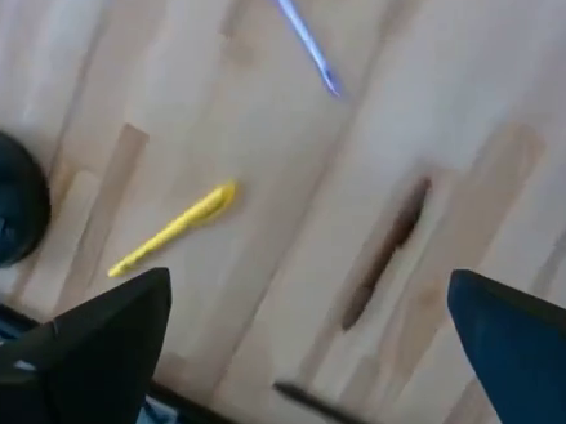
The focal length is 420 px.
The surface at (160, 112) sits 34 centimeters from the camera.
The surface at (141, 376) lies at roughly 9 centimeters from the camera.
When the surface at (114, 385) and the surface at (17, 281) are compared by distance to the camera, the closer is the surface at (114, 385).
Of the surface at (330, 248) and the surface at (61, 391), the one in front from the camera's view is the surface at (61, 391).
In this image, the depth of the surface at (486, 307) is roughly 9 centimeters.
